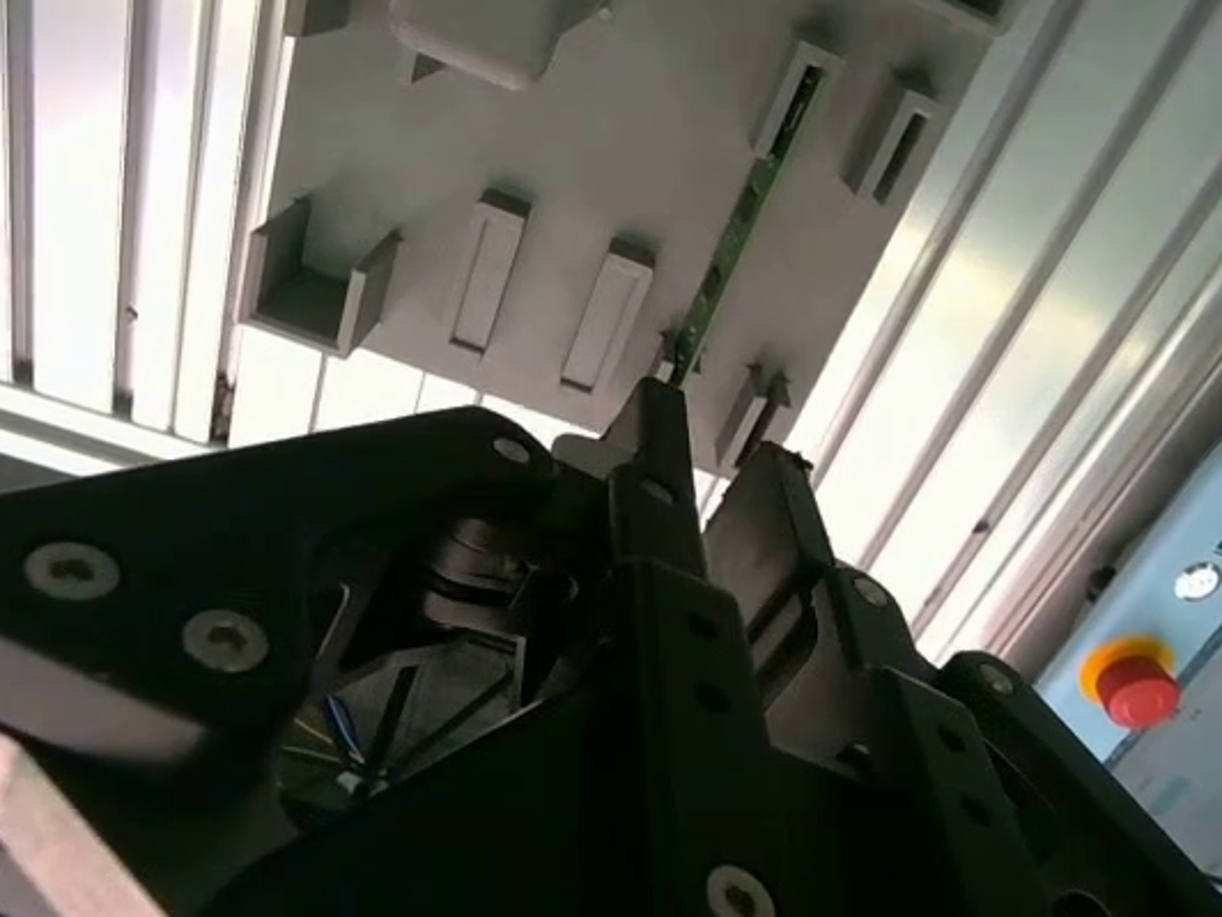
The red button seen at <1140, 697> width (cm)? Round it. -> about 3cm
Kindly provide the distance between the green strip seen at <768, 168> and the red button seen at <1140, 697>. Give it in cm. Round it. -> about 25cm
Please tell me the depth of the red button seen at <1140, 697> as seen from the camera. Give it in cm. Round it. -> about 36cm
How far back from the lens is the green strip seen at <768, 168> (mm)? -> about 298mm
